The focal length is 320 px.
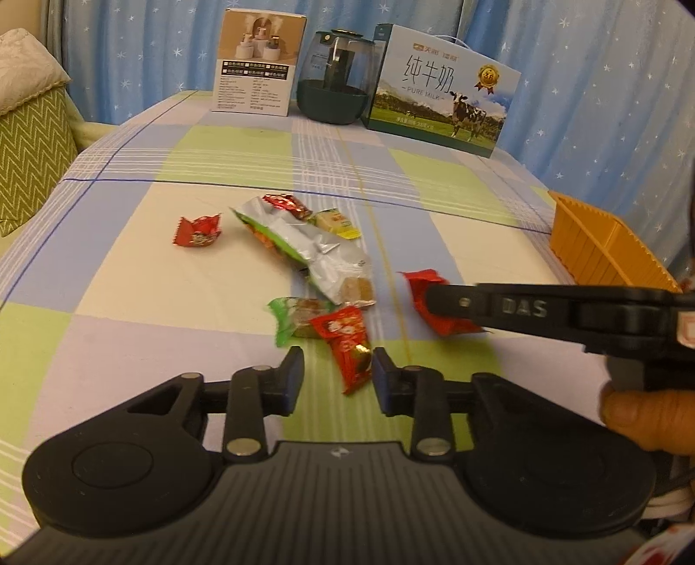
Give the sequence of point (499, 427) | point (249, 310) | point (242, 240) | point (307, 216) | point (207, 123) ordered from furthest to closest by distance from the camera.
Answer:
point (207, 123)
point (307, 216)
point (242, 240)
point (249, 310)
point (499, 427)

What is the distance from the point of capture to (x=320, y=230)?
247mm

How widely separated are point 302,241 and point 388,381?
0.477ft

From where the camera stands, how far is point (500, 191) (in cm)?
45.0

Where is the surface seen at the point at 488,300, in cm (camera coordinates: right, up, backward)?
(5.9, -1.0, -11.9)

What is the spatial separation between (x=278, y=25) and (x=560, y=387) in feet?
1.892

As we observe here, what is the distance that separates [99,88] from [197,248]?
1184 millimetres

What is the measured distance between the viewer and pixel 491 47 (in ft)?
1.902

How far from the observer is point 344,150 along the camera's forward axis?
419 millimetres

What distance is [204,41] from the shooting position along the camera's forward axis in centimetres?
68.8

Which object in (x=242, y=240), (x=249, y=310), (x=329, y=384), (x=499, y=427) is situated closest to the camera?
(x=499, y=427)

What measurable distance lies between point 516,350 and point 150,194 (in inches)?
13.60

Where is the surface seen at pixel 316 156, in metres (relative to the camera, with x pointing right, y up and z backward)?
(-0.028, 0.148, -0.387)

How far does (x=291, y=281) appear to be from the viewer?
0.224 metres

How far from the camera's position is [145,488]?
1.65 inches

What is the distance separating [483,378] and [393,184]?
316 millimetres

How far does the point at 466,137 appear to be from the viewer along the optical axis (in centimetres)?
55.2

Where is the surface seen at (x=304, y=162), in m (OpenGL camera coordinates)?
(-0.041, 0.131, -0.363)

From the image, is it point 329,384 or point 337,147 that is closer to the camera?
point 329,384

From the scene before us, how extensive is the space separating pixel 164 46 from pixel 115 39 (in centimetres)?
22.8

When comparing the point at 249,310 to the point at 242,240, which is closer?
the point at 249,310

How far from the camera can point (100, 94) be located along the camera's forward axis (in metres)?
0.820

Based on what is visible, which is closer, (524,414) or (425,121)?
(524,414)
